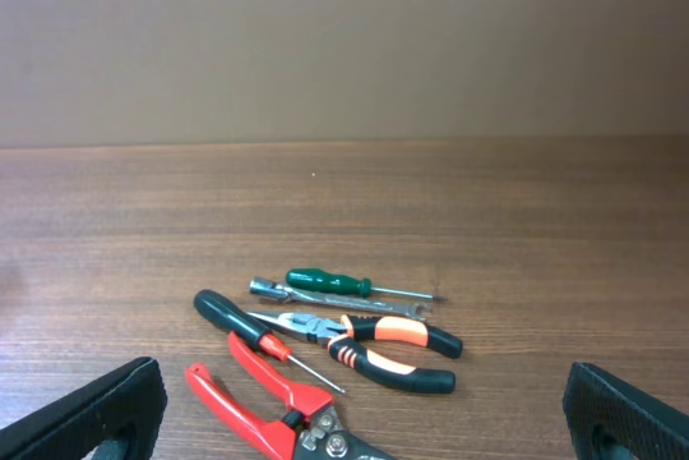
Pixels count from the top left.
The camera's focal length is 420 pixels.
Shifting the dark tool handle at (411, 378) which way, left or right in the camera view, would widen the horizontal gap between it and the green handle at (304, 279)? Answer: Right
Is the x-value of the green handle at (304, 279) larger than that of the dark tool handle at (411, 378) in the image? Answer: No
